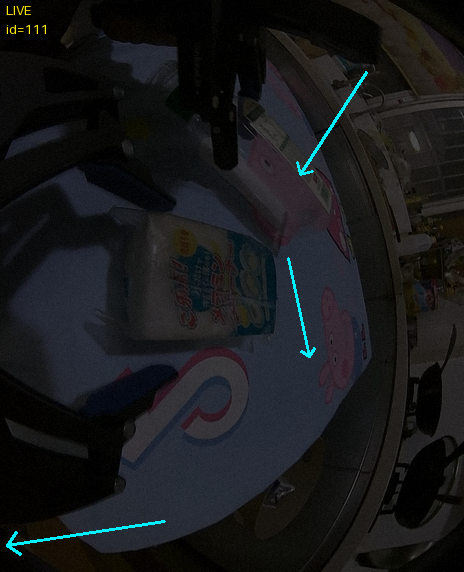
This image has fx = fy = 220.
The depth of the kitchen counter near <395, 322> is 0.659 meters.
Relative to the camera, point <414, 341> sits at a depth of 0.848 meters.
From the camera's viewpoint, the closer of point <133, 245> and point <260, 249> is point <133, 245>.
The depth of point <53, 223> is 0.085 meters.
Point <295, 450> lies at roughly 0.181 meters from the camera.
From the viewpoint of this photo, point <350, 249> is 0.438 meters away.
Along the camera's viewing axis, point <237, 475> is 0.134 meters out.
